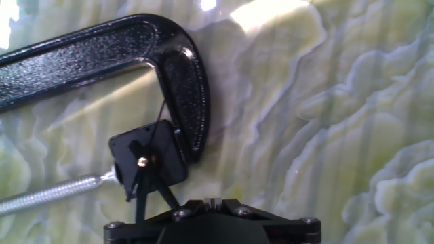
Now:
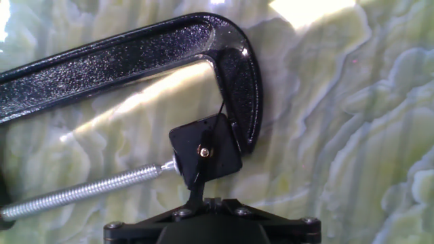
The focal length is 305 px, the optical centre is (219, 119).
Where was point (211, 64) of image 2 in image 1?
[153, 67]
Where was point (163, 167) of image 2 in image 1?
[102, 178]
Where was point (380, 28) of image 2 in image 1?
[336, 30]
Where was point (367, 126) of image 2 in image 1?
[323, 132]
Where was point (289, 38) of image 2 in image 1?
[240, 41]
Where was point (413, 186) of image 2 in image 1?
[376, 197]
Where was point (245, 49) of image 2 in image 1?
[189, 52]
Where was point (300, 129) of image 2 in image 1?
[253, 135]
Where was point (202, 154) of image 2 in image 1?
[140, 164]
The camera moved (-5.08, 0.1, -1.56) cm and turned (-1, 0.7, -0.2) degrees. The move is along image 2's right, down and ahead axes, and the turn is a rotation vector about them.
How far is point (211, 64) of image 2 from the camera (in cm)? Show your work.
Match in image 1: (153, 67)
Lens distortion: small
Corrected for the turn = (153, 67) rotated by (1, -0.7, 0.2) degrees = (149, 61)
Disparity in x = 149 - 211 = -62 px
Pixels from centre = 149 - 219 = -70 px
Depth = (focal length * move right - pixels from centre * move ahead) / disparity = (305 * (-5.08) - (-70) * (-1.56)) / (-62) = (-1549.4 - 109.2) / (-62) = -1658.6 / (-62) = 26.8 cm
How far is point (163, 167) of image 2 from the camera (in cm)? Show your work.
Match in image 1: (102, 178)
Lens distortion: small
Corrected for the turn = (102, 178) rotated by (1, -0.7, 0.2) degrees = (98, 172)
Disparity in x = 98 - 163 = -65 px
Pixels from centre = 98 - 219 = -121 px
Depth = (focal length * move right - pixels from centre * move ahead) / disparity = (305 * (-5.08) - (-121) * (-1.56)) / (-65) = (-1549.4 - 188.76) / (-65) = -1738.16 / (-65) = 26.7 cm
